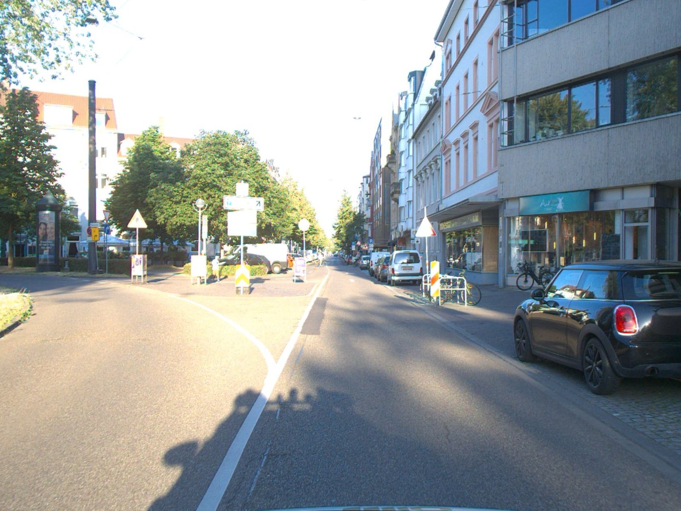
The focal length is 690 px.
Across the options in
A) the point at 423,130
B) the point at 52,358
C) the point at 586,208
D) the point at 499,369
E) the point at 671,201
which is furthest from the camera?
the point at 423,130

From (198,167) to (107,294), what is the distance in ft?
71.2

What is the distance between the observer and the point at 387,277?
1615 inches

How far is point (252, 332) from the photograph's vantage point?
13673 millimetres

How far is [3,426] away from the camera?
647 cm

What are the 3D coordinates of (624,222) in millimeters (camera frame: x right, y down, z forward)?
(9714, -1072, 23241)

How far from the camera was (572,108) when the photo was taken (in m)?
25.9

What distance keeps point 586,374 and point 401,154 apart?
65.4 m

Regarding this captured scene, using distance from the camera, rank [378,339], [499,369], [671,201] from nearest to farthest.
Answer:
1. [499,369]
2. [378,339]
3. [671,201]

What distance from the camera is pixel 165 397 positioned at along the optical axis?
7615 millimetres

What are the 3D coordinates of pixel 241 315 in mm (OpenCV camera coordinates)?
(-2523, 1447, 17556)

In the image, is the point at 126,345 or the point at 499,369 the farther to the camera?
the point at 126,345

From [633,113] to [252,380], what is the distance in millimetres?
19104

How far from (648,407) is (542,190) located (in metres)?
20.3

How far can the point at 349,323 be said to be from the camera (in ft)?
51.3

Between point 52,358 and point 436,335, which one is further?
point 436,335

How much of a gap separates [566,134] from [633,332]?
2042 cm

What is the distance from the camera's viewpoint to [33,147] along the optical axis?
51.2m

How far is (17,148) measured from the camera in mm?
49778

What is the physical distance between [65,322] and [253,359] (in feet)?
25.1

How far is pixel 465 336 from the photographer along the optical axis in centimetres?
1351

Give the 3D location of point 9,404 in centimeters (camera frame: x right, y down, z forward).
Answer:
(-351, 151, 741)

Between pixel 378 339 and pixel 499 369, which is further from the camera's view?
pixel 378 339
